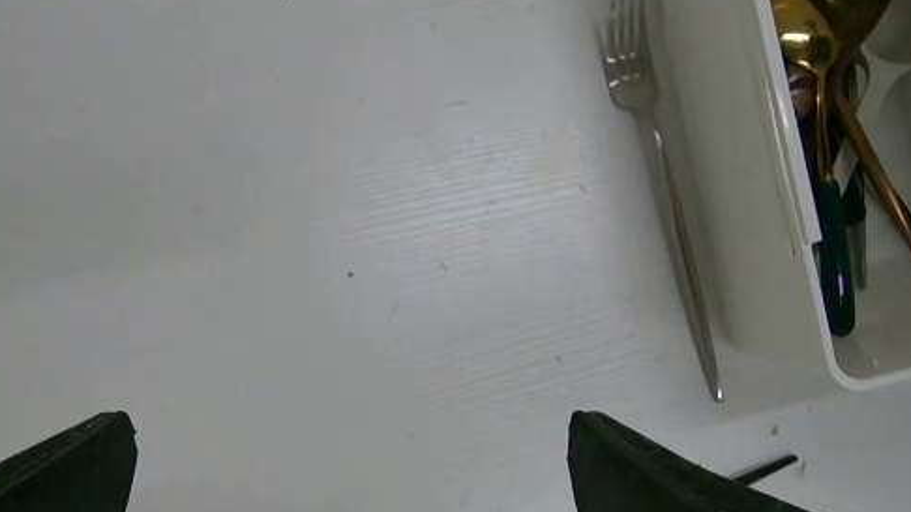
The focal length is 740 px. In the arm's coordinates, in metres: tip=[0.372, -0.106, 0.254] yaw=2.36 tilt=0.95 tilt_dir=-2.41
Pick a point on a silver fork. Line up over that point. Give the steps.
Silver fork: at (628, 70)
Going straight down, the gripper lands at: (327, 403)
Offset right in the picture ≈ 0.165 m
Offset up in the picture ≈ 0.183 m
Picture right, in the arm's axes = (cos(yaw), sin(yaw)) = (cos(2.36), sin(2.36)) = (-0.710, 0.704)
Picture up, in the arm's axes = (-sin(yaw), cos(yaw)) = (-0.704, -0.710)
Move = offset right × picture right + offset up × picture up = 0.165 × (-0.710, 0.704) + 0.183 × (-0.704, -0.710) = (-0.246, -0.014) m
Target = tip + move = (0.372, -0.106) + (-0.246, -0.014) = (0.126, -0.120) m
Distance to move = √((-0.246)² + (-0.014)²) = 0.246 m
Lined up before moving (within 0.02 m)? 0.246 ≥ 0.02, so no
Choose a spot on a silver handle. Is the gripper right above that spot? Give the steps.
Silver handle: at (683, 257)
Going straight down, the gripper lands at: (327, 403)
Offset right in the picture ≈ 0.197 m
Offset up in the picture ≈ 0.080 m
Picture right, in the arm's axes = (cos(yaw), sin(yaw)) = (cos(2.36), sin(2.36)) = (-0.710, 0.704)
Picture up, in the arm's axes = (-sin(yaw), cos(yaw)) = (-0.704, -0.710)
Move = offset right × picture right + offset up × picture up = 0.197 × (-0.710, 0.704) + 0.080 × (-0.704, -0.710) = (-0.196, 0.082) m
Target = tip + move = (0.372, -0.106) + (-0.196, 0.082) = (0.176, -0.024) m
Distance to move = √((-0.196)² + 0.082²) = 0.212 m
Lined up (within 0.02 m)? 0.212 ≥ 0.02, so no
